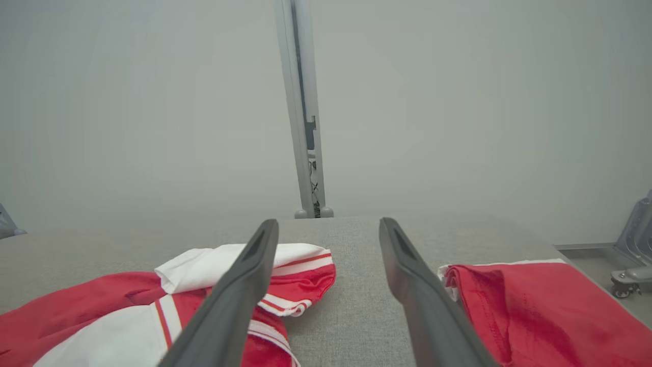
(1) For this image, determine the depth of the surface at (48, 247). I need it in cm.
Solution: approximately 41.2 centimeters
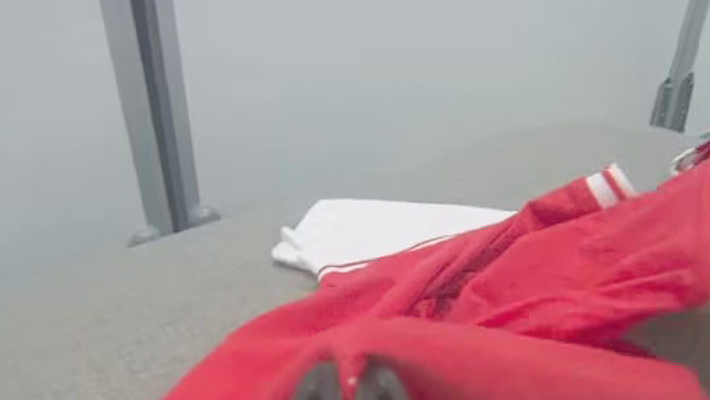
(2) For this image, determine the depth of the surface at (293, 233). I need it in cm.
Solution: approximately 39.8 centimeters
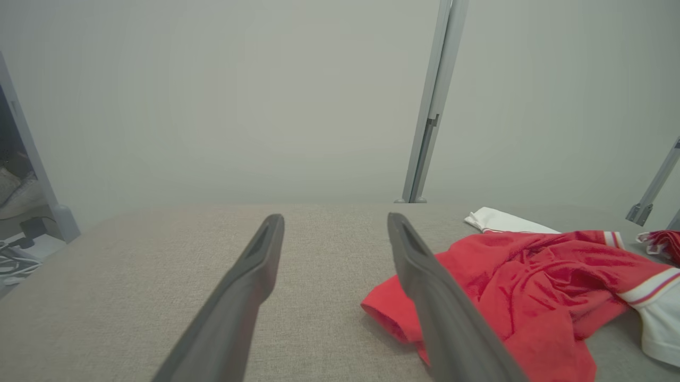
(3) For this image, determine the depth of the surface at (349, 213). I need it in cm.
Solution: approximately 45.3 centimeters
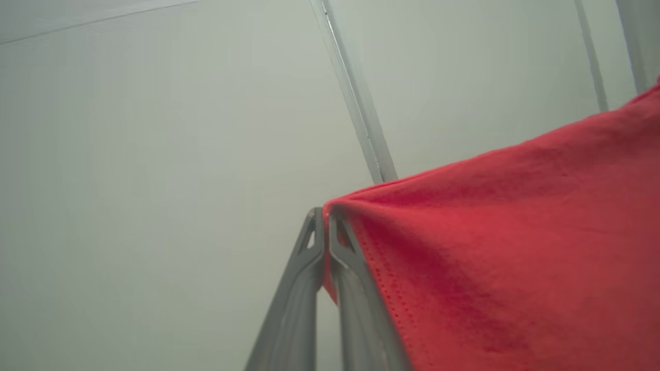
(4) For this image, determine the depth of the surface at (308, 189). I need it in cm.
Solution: approximately 61.1 centimeters
